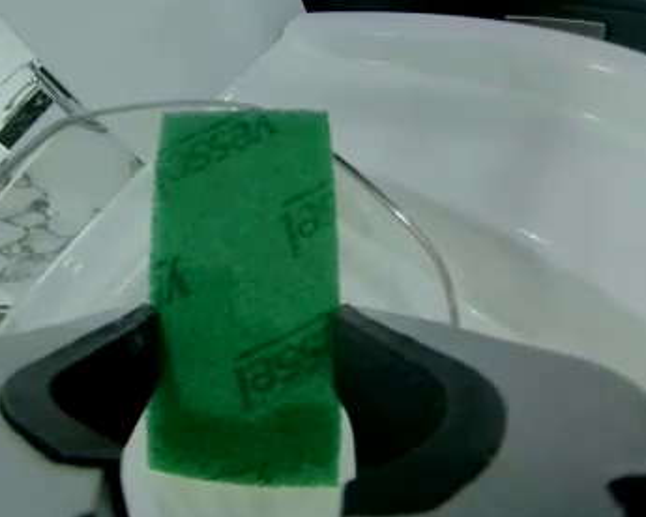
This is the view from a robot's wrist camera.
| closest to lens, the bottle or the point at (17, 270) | not visible |
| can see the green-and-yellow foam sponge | 1 |
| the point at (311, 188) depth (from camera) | 96mm |
